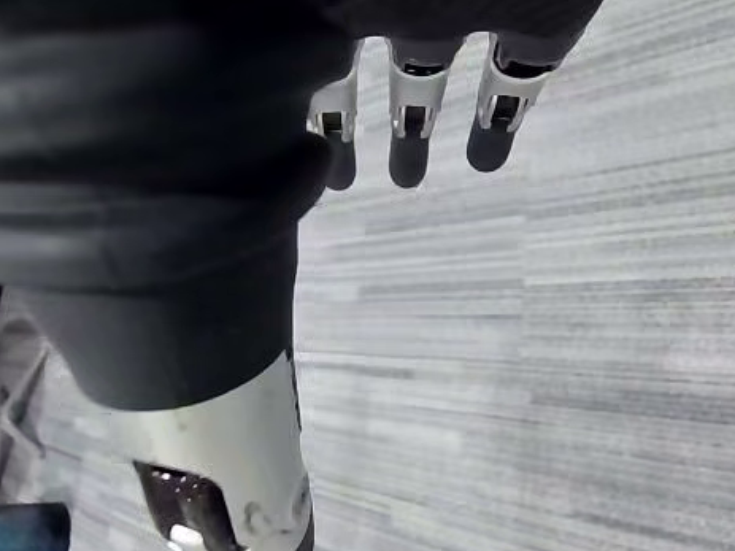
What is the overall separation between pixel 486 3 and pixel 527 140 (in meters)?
0.660

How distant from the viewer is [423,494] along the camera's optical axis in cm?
65.1

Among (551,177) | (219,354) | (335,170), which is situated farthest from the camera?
(551,177)

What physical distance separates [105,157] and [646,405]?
1.977 ft

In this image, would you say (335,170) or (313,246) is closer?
(335,170)

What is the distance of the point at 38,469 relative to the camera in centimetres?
133.5

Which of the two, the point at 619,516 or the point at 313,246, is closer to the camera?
the point at 619,516

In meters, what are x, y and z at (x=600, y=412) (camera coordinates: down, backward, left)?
(0.155, -0.550, -0.265)

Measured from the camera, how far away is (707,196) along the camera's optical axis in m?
0.541

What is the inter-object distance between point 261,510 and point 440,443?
630 millimetres

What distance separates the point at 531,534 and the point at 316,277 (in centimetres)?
51.5

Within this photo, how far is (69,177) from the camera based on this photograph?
0.045 meters

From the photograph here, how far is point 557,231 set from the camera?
0.625 meters

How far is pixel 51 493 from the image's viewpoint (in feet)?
4.139

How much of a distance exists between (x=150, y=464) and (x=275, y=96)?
4.8 centimetres

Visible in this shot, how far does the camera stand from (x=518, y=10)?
7.6 cm

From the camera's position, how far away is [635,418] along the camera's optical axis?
0.530m

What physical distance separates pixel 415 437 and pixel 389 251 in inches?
11.41

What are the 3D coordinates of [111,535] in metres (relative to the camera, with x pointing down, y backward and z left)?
(0.582, -1.052, 0.570)

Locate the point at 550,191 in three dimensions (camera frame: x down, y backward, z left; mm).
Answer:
(-112, -644, -243)

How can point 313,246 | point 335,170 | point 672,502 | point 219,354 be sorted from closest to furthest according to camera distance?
point 219,354
point 335,170
point 672,502
point 313,246

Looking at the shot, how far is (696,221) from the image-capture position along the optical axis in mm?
541

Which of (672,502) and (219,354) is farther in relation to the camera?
(672,502)
